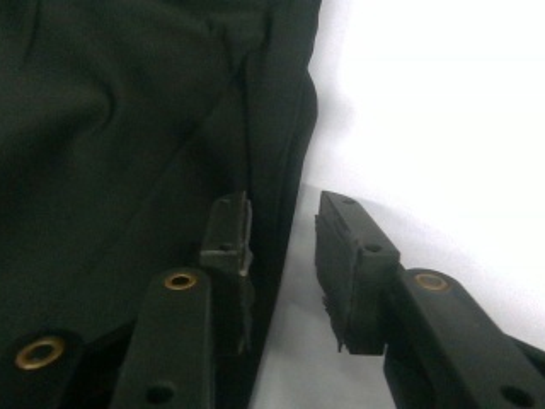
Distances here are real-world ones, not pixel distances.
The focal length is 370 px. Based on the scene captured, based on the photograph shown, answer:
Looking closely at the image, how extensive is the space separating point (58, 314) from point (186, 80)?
0.278ft

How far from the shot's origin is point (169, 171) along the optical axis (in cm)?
12.1

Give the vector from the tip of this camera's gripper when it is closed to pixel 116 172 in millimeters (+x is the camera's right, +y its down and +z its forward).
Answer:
(-53, -17, 8)

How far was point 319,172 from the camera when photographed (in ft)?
0.454

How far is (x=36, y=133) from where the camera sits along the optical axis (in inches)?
4.50

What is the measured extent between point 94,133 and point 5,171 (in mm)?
30

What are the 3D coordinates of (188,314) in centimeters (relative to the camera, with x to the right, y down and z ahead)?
(-1.4, 1.8, 6.0)

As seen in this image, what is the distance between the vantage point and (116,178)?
0.394 feet

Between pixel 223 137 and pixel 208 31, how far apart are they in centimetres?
3.6

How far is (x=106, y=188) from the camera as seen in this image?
4.69 inches

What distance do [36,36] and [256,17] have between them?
0.079 meters

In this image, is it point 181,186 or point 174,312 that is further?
point 181,186

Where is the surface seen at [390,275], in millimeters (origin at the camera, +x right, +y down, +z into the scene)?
(23, 14, 74)

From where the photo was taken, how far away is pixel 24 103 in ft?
0.387

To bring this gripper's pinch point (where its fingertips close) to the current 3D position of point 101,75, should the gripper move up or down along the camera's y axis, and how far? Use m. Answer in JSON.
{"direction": "up", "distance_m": 0.051}

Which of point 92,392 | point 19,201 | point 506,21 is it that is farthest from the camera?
point 506,21

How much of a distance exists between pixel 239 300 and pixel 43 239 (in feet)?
0.253

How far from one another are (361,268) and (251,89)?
73 millimetres

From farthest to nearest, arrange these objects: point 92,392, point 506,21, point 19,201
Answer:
point 506,21
point 19,201
point 92,392

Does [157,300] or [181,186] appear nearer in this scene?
[157,300]

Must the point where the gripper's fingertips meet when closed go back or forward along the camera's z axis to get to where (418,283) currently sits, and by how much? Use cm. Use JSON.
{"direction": "back", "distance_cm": 4.3}

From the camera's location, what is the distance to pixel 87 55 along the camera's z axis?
12.5 centimetres

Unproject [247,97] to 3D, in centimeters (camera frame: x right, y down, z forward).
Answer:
(-0.8, -3.5, 12.0)

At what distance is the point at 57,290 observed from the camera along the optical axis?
109mm

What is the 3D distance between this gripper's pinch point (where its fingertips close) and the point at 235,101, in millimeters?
43

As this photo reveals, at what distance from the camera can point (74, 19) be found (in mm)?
126
